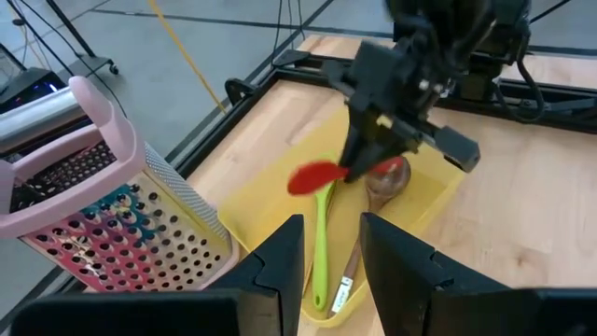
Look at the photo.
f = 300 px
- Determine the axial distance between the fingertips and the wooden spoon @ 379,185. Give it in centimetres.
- Roughly 26.7 cm.
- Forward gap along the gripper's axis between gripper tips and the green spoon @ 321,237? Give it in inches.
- I'd say 8.8 in.
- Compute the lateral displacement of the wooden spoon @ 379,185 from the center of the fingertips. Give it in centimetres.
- Something like 9.1 cm to the right.
